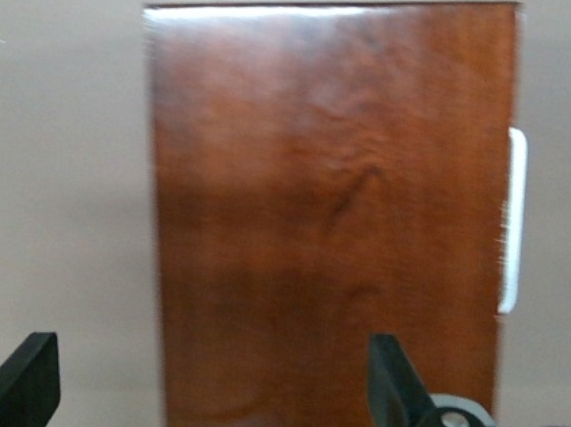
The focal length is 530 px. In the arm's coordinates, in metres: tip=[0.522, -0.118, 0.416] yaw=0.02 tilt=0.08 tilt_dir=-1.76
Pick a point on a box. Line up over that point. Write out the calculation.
Box: pixel (331, 224)
Going straight down, the gripper lands at: (237, 185)
Offset right in the picture ≈ 0.066 m
Offset up in the picture ≈ -0.030 m
Picture right, in the arm's axes = (cos(yaw), sin(yaw)) = (cos(0.02), sin(0.02)) = (1.000, 0.020)
Picture up, in the arm's axes = (-sin(yaw), cos(yaw)) = (-0.020, 1.000)
Move = offset right × picture right + offset up × picture up = 0.066 × (1.000, 0.020) + (-0.030) × (-0.020, 1.000) = (0.067, -0.029) m
New position = tip + move = (0.522, -0.118) + (0.067, -0.029) = (0.589, -0.147) m
Length of the move = √(0.067² + (-0.029)²) = 0.073 m
Lined up already (within 0.02 m)? 0.073 ≥ 0.02, so no
